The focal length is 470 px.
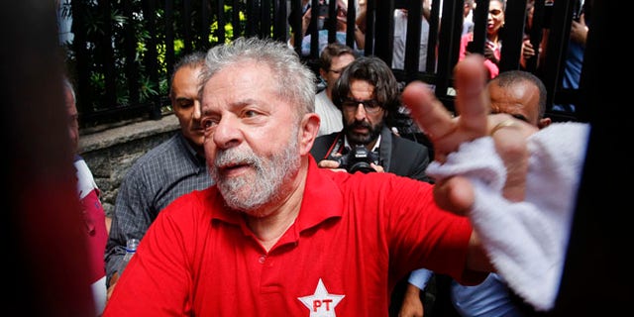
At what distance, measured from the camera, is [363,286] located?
1.44 meters

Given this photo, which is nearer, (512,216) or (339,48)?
(512,216)

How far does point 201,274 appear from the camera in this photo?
57.5 inches

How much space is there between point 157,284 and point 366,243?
64 cm

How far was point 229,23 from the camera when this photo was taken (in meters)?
5.62

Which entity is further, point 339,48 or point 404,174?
point 339,48

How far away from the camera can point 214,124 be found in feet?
5.38

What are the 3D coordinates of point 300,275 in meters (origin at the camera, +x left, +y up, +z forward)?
(0.05, -0.36, 1.44)

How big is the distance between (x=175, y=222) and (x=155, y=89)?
294 cm

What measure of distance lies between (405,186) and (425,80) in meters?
2.51

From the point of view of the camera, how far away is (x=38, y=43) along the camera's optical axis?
1.16 ft

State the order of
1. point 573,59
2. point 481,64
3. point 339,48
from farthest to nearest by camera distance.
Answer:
point 339,48 > point 573,59 > point 481,64

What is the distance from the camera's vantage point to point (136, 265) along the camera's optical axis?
143cm

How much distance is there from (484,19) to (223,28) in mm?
2473

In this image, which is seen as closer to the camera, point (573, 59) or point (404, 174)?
point (404, 174)

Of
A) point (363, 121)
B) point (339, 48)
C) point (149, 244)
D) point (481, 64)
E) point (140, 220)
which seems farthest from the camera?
point (339, 48)

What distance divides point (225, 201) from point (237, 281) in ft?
0.94

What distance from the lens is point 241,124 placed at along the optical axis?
1.56 m

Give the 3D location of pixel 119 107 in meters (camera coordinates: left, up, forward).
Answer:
(1.66, 0.43, 3.90)

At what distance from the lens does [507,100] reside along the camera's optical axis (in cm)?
241

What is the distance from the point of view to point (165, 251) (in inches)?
57.4

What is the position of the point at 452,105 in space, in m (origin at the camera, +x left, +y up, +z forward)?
(-1.04, 0.41, 3.59)

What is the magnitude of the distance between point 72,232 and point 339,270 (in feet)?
3.70
